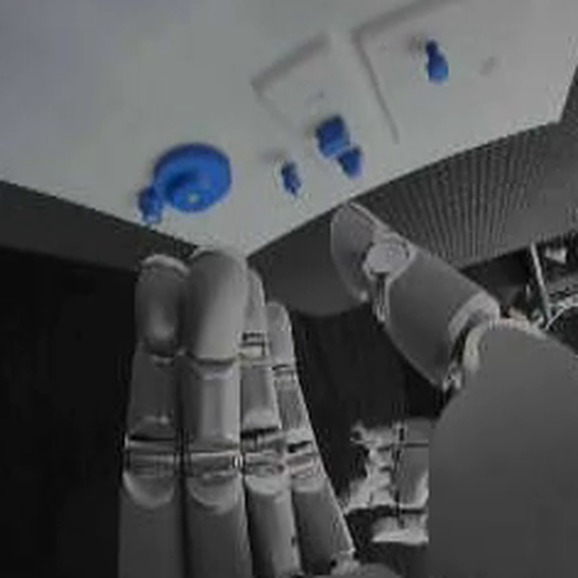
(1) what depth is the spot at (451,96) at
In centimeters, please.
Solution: 22.2
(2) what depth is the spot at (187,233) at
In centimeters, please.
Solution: 33.8
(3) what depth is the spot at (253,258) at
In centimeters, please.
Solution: 43.1
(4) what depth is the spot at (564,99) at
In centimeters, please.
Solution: 21.4
